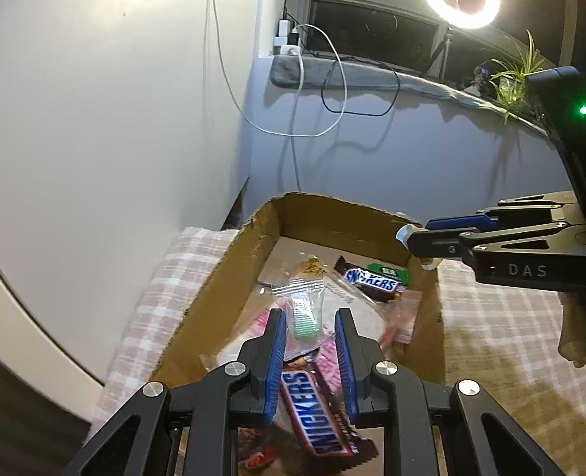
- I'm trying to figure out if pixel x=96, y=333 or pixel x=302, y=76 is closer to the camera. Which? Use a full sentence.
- Weighing pixel x=96, y=333 against pixel x=302, y=76 for camera distance, the nearer is pixel x=96, y=333.
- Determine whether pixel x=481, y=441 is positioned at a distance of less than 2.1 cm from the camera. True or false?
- false
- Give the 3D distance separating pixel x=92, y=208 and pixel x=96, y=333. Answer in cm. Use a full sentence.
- Going straight from pixel x=92, y=208 to pixel x=96, y=333 covers 10.8 cm.
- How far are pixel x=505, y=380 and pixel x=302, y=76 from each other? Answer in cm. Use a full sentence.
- The estimated distance from pixel x=302, y=76 to pixel x=505, y=380 is 64.6 cm.
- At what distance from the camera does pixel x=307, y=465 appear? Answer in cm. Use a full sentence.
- From the viewpoint of this photo, pixel x=307, y=465 is 10.4 cm away.
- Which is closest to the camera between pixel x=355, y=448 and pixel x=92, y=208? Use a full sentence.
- Between pixel x=355, y=448 and pixel x=92, y=208, the one closer to the camera is pixel x=355, y=448.
